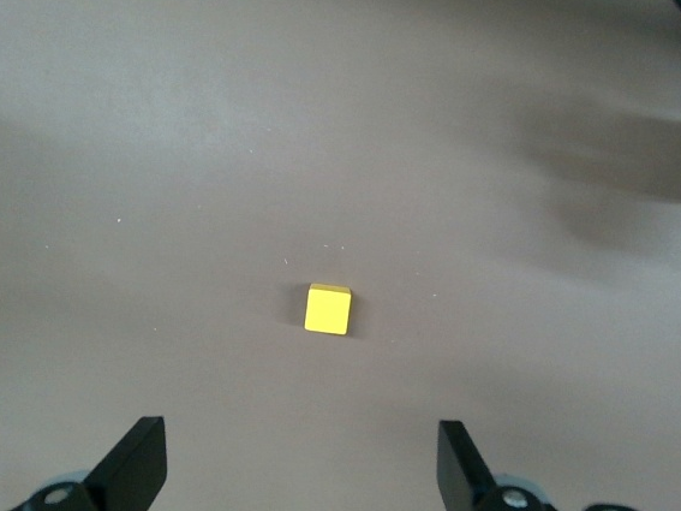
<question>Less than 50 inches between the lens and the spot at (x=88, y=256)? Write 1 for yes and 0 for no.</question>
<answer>1</answer>
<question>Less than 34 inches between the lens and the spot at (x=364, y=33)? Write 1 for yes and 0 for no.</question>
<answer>1</answer>
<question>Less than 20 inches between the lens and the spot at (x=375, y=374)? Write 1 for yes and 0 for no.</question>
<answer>0</answer>
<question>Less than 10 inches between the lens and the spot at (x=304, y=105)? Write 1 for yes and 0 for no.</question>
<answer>0</answer>
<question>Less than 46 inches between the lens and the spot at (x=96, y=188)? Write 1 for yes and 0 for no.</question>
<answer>1</answer>
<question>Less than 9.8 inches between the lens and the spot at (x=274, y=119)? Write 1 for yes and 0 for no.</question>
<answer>0</answer>
